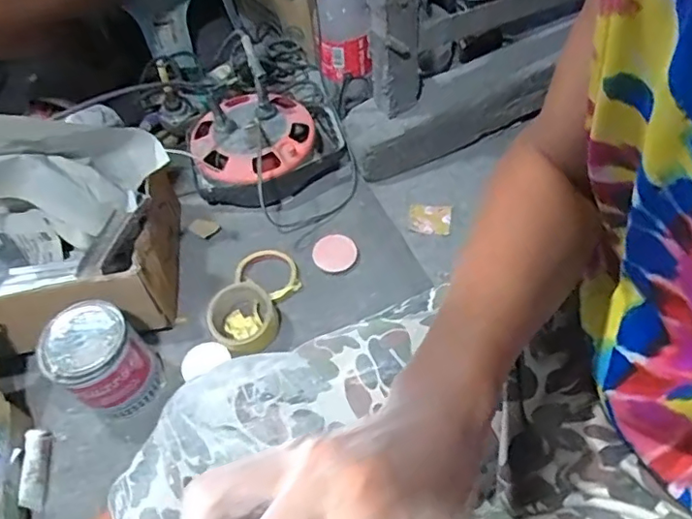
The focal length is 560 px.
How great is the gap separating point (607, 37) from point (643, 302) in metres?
0.168

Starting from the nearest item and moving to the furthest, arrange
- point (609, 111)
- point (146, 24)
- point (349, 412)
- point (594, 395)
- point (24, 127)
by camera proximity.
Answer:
point (609, 111) → point (594, 395) → point (349, 412) → point (24, 127) → point (146, 24)

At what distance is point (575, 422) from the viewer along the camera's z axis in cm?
37.1

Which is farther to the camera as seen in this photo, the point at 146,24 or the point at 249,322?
the point at 146,24

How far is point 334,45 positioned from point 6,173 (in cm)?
49.6

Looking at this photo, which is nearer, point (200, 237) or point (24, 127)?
point (24, 127)

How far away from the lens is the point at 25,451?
0.683 meters

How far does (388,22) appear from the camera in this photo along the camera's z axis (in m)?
0.761

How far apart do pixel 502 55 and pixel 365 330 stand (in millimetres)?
636

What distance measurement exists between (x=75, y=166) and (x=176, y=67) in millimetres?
403

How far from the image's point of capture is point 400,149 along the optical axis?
0.914m

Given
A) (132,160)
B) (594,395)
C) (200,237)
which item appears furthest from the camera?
(200,237)

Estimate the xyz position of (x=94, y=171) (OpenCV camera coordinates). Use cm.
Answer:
(-36.3, -12.7, 81.5)

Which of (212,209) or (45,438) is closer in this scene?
(45,438)

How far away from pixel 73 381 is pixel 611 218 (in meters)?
0.583

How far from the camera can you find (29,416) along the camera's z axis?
74.7 cm

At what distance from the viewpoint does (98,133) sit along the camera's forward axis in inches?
28.62

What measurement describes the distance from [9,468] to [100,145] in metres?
0.422

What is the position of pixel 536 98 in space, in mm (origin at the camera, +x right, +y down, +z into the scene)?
(326, -276, 965)

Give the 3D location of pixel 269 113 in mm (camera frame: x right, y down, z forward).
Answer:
(-124, -237, 917)

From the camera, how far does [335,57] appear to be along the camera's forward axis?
894mm

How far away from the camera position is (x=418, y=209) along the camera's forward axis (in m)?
0.921

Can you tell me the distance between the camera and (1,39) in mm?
776
